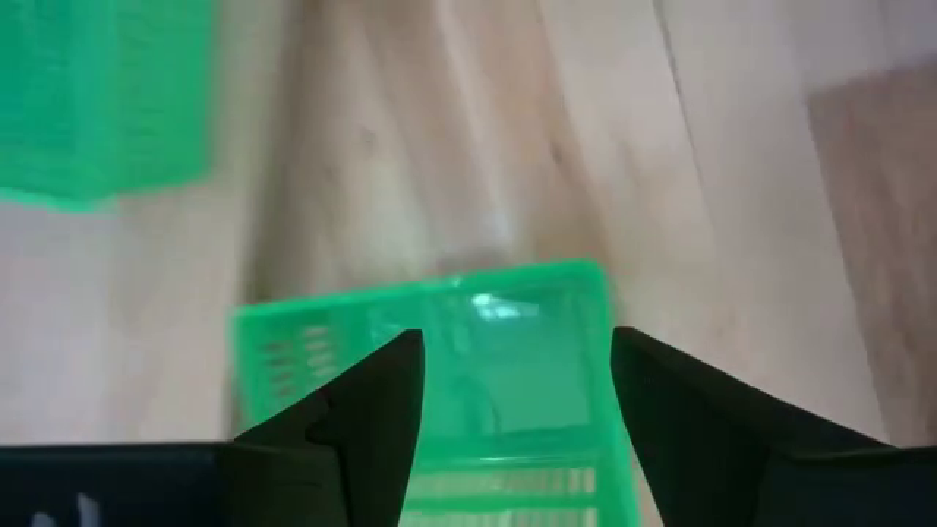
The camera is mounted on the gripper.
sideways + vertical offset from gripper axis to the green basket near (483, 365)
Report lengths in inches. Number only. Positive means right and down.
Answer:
-0.2, 2.3
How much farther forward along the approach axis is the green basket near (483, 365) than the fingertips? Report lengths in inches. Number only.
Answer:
3.5
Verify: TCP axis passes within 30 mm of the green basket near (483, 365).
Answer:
nope
